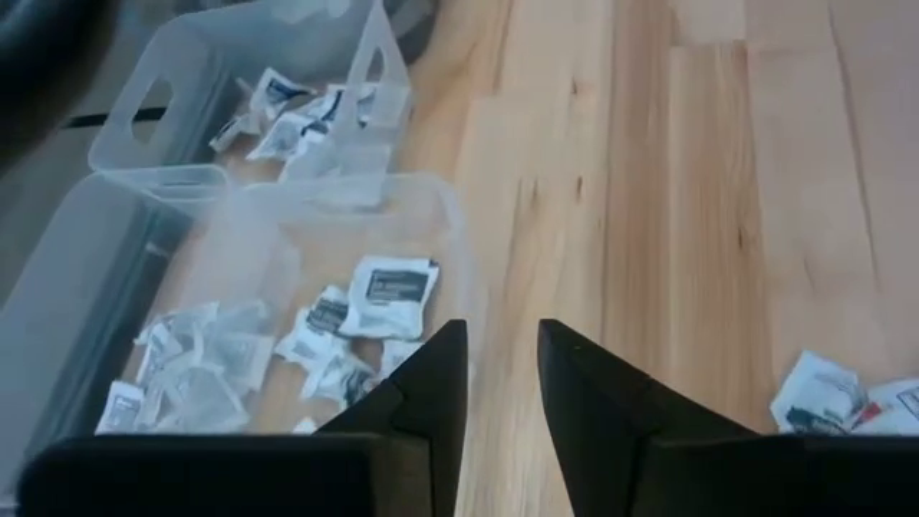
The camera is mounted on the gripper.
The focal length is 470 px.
Q1. To get my fingers lined up with the bins at (386,292), which way and how far do I move sideways, in cm?
A1. 5.6 centimeters left

Q2. Would the bins at (386,292) remain out ahead of the end effector after it moves 10 centimeters forward?
A2. Yes

